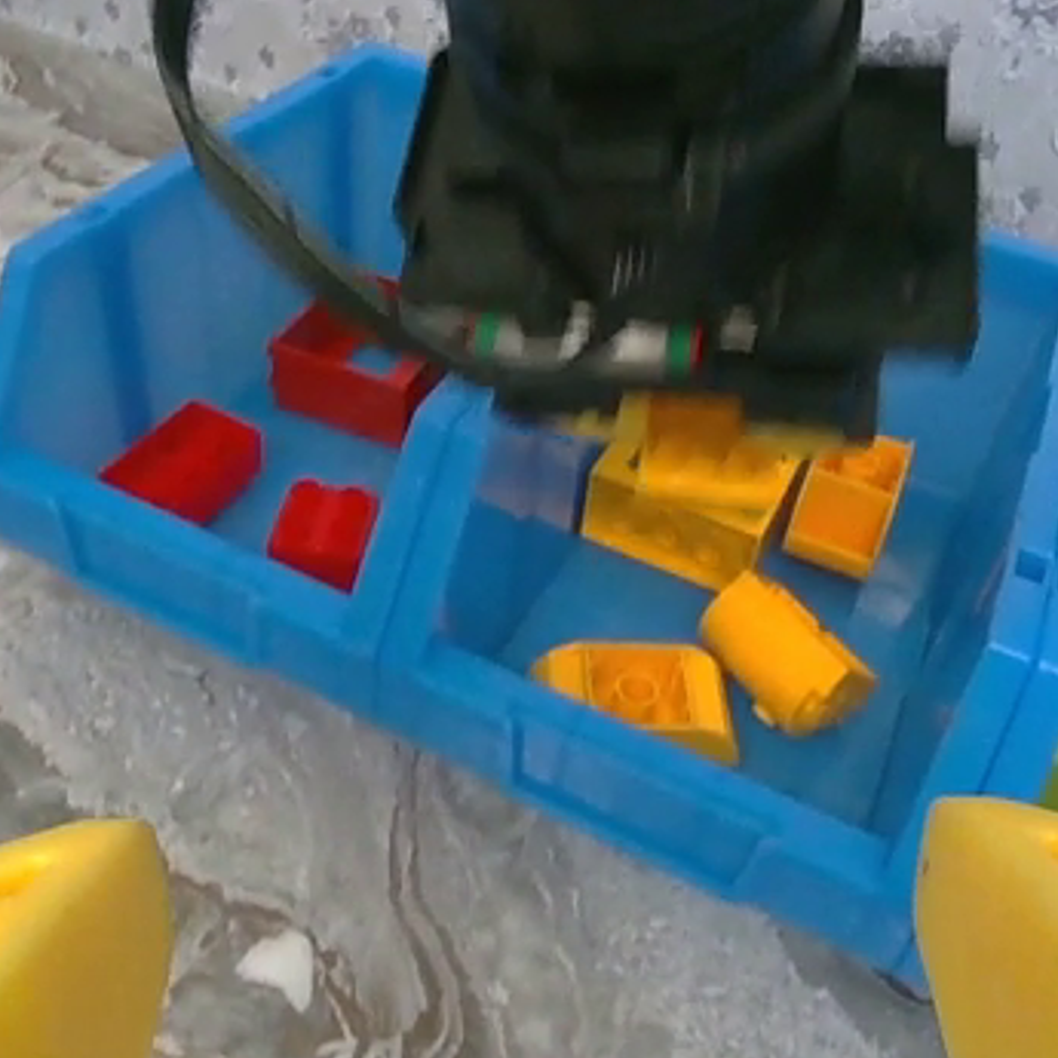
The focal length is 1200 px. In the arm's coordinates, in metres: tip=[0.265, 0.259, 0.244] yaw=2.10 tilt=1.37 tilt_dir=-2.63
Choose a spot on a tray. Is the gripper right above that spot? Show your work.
Tray: pixel (280, 611)
Going straight down, the gripper lands: below the picture
Offset right in the picture ≈ -0.057 m
Offset up in the picture ≈ 0.179 m
Picture right, in the arm's axes = (cos(yaw), sin(yaw)) = (cos(2.10), sin(2.10)) = (-0.505, 0.863)
Picture up, in the arm's axes = (-sin(yaw), cos(yaw)) = (-0.863, -0.505)
Move = offset right · picture right + offset up · picture up = -0.057 · (-0.505, 0.863) + 0.179 · (-0.863, -0.505) = (-0.126, -0.140) m
Target = tip + move = (0.265, 0.259) + (-0.126, -0.140) = (0.139, 0.119) m
Distance to move = √((-0.126)² + (-0.140)²) = 0.188 m
Lined up (within 0.02 m)? 0.188 ≥ 0.02, so no
